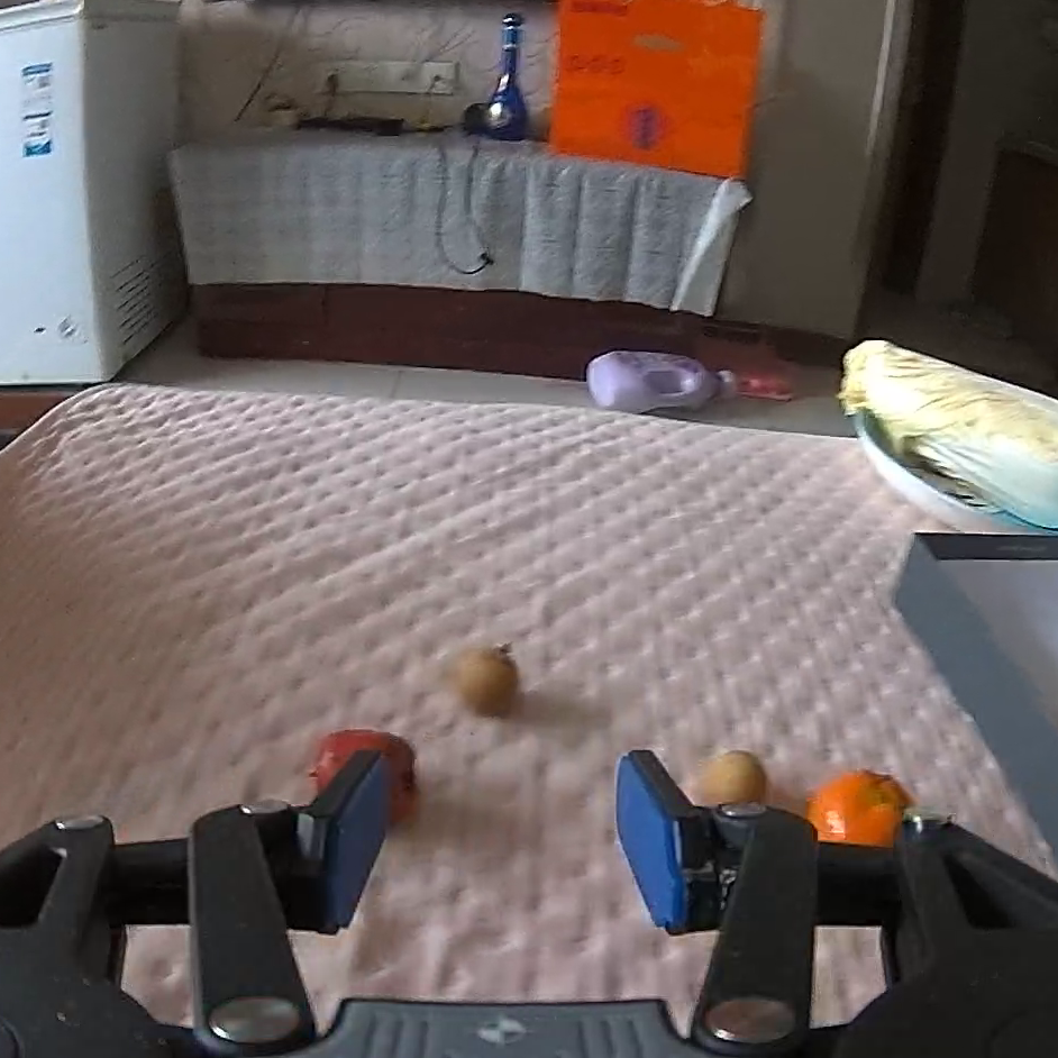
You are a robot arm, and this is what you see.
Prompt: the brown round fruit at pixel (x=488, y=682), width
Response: My estimate is 2.7 centimetres.

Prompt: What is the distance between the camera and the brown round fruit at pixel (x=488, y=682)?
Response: It's roughly 32.1 centimetres from the lens.

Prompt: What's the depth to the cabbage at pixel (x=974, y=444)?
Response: I'd estimate 48.4 centimetres.

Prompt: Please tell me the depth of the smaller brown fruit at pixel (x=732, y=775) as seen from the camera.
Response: Somewhere near 28.5 centimetres.

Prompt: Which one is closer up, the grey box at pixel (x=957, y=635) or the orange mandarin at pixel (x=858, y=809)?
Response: The nearer one is the orange mandarin.

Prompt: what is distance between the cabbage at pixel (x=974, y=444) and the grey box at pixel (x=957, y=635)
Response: Best guess: 20.0 centimetres.

